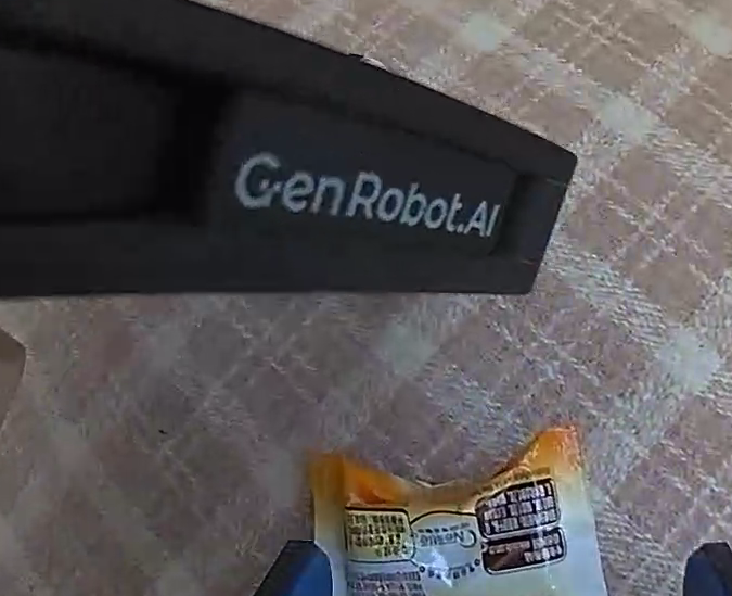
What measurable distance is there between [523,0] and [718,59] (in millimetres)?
57

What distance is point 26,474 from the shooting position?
169mm

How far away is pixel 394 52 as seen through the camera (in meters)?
0.180

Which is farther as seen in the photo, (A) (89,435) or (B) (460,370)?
(A) (89,435)

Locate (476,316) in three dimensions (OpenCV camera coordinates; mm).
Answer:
(24, 4, 146)

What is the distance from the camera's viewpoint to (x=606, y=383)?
0.436 feet

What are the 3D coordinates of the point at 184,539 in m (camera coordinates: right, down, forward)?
(-0.045, 0.055, 0.149)

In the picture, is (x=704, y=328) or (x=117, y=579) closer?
(x=704, y=328)

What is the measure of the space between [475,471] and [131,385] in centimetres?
9.2

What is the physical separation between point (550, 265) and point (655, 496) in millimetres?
56

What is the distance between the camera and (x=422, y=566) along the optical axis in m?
0.120

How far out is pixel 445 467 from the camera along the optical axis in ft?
0.450

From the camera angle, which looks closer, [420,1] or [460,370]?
[460,370]

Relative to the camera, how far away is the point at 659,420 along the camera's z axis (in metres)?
0.127

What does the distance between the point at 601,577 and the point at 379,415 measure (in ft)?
0.192

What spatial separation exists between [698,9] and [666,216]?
0.071 meters

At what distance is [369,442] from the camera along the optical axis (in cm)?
14.3

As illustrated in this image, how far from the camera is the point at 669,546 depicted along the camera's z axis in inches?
4.63

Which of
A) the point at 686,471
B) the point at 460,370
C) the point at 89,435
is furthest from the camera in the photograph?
the point at 89,435

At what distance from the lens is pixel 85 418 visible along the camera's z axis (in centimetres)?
16.8

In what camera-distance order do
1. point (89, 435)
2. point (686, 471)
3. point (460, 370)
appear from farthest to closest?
point (89, 435) → point (460, 370) → point (686, 471)

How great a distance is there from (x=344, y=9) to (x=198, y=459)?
135mm

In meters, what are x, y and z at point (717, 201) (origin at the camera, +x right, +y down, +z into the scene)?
(0.080, -0.024, 0.139)
